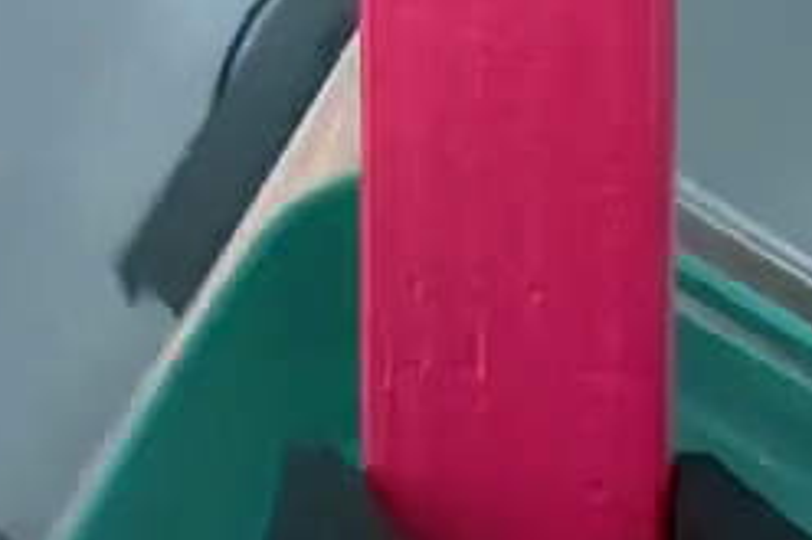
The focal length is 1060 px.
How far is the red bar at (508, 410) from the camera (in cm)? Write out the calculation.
Real size ≈ 2.7 cm
Edge pixels: (363, 416), (671, 405)
Apparent size = √((671 - 363)² + (416 - 405)²) = 308 px
Depth = focal length · real size / apparent size = 1060 · 2.7 / 308 = 9.3 cm
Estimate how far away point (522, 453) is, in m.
0.092
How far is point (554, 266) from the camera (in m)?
0.091
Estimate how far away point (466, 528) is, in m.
0.094
